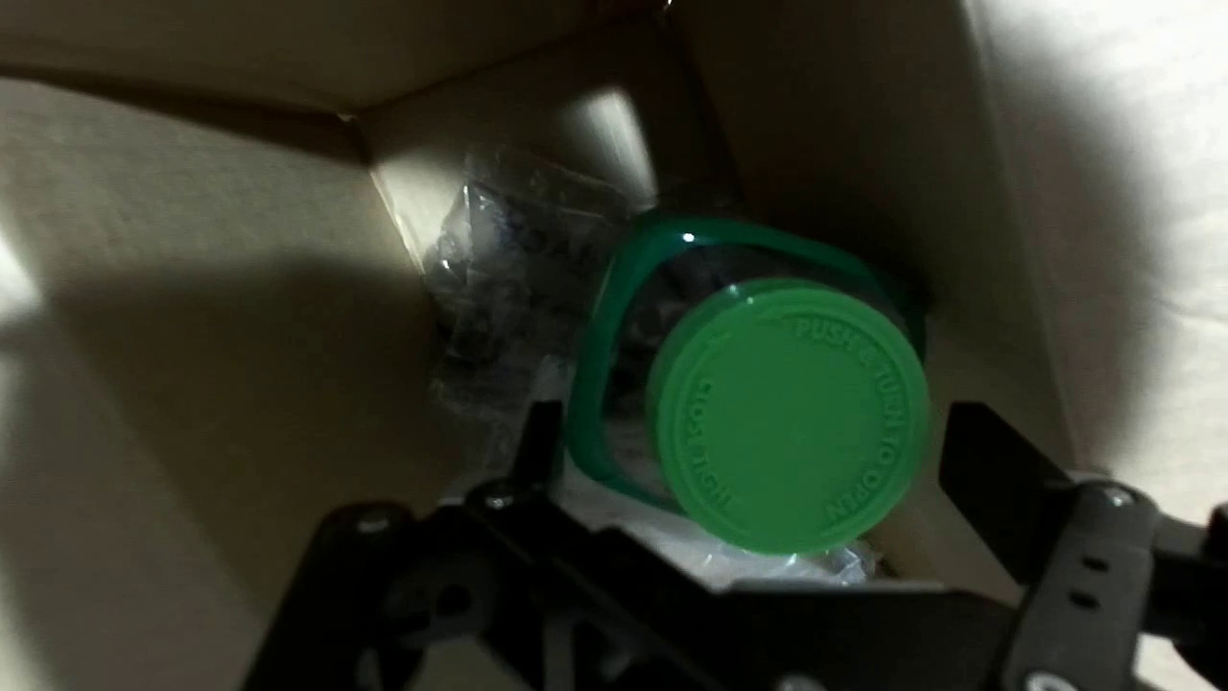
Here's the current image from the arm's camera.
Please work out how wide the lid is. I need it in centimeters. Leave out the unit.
5.7
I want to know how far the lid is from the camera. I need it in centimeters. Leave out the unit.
13.9
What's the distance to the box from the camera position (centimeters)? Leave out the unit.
13.3
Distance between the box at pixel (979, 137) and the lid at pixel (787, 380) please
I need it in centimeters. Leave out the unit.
5.8
